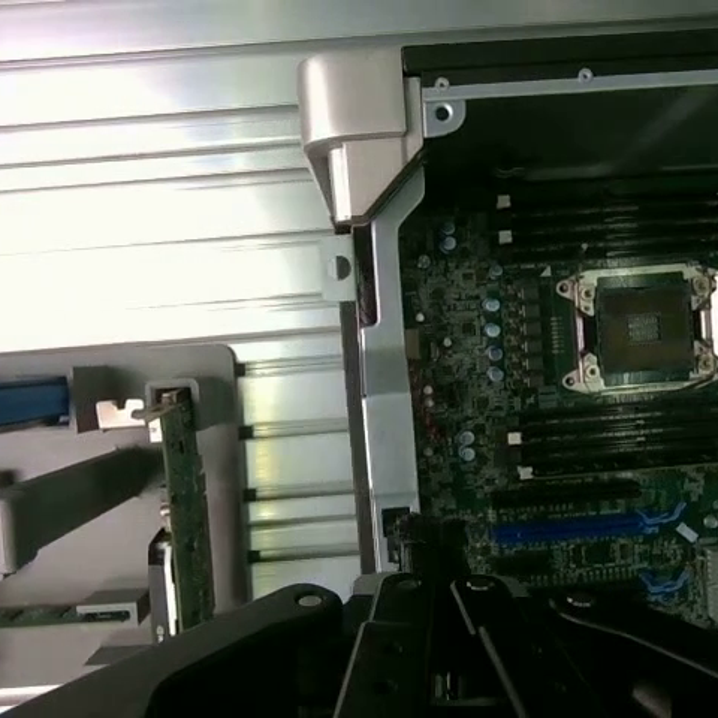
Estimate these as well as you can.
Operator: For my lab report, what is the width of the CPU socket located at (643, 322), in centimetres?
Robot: about 8.0 centimetres
